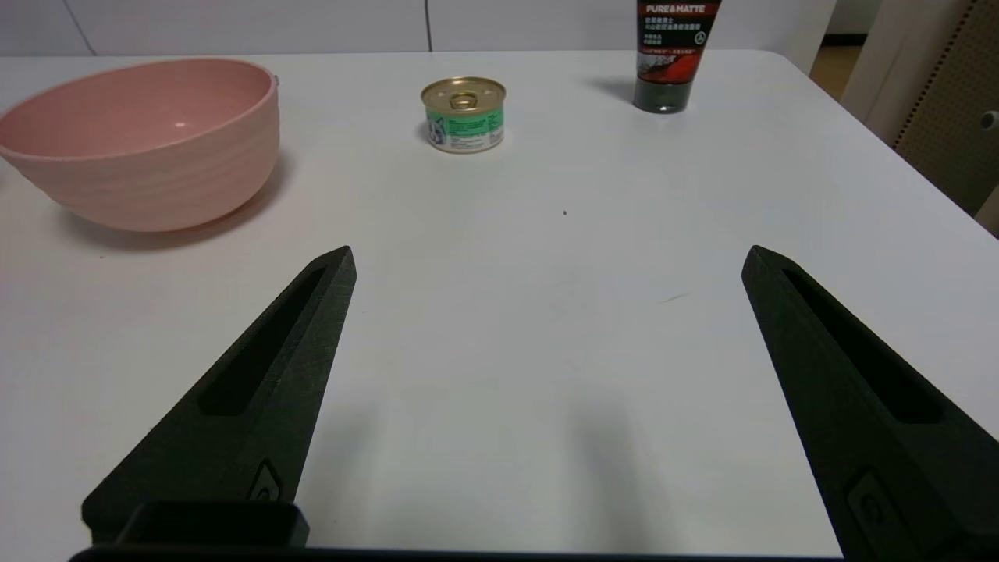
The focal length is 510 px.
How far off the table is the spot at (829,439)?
0.113 m
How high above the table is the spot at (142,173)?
0.058 m
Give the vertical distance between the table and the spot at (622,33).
0.019 m
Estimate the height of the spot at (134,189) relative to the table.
0.049 m
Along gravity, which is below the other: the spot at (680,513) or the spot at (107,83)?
the spot at (680,513)
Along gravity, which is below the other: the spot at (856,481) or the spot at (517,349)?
the spot at (517,349)
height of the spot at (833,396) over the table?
0.119 m
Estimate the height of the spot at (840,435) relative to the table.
0.116 m
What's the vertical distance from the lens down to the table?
0.188 m
